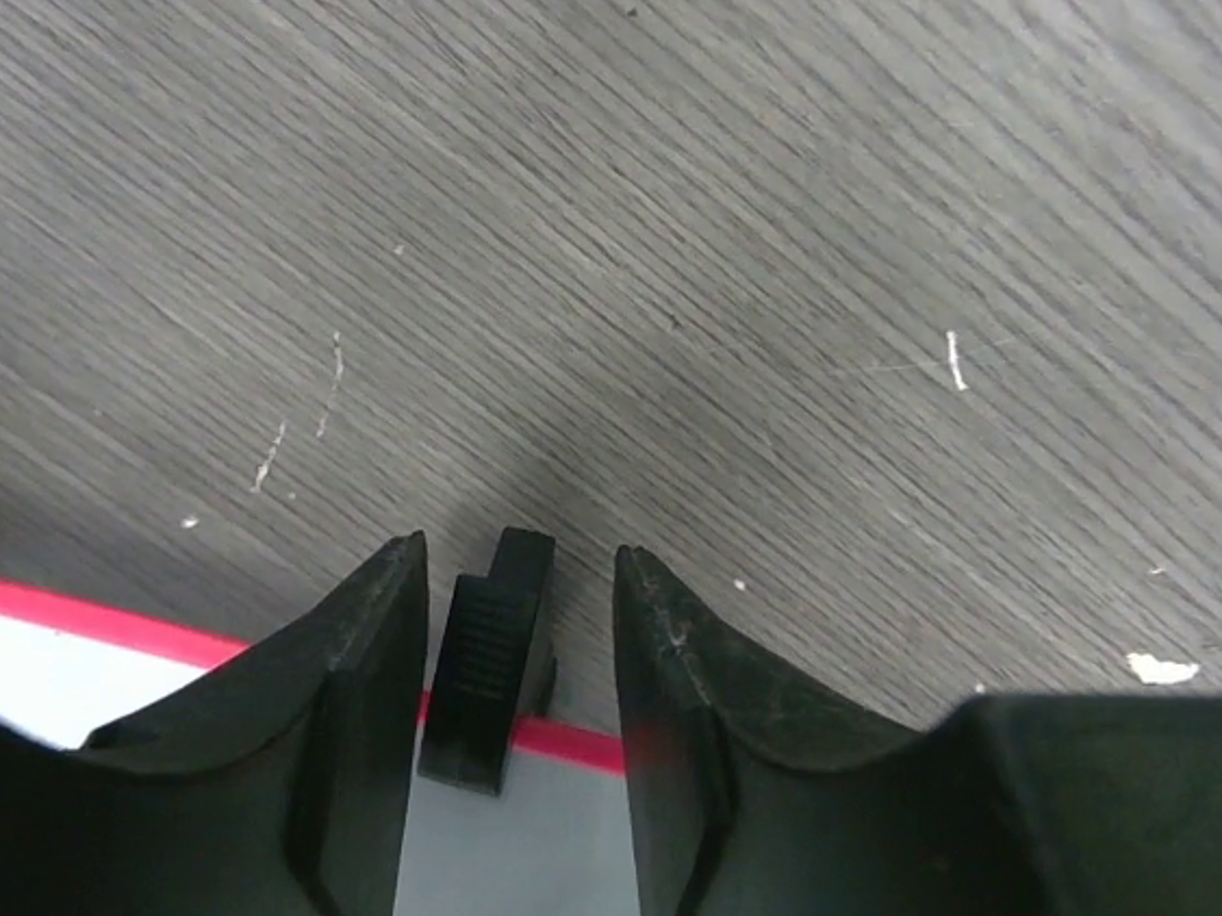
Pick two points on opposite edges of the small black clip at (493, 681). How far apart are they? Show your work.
Physical size ≈ 4.0 cm
Edges: (471, 788), (526, 531)
Apparent size = √((526 − 471)² + (788 − 531)²) = 263 px
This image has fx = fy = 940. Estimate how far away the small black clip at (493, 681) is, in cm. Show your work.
Depth = focal length × physical size ÷ apparent size = 940 × 4.0 ÷ 263 = 14.3 cm
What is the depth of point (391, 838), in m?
0.11
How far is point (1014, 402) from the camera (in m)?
0.14
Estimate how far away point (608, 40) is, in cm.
12.4
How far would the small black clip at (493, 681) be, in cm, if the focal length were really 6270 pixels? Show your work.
Depth = focal length × physical size ÷ apparent size = 6270 × 4.0 ÷ 263 = 95.4 cm
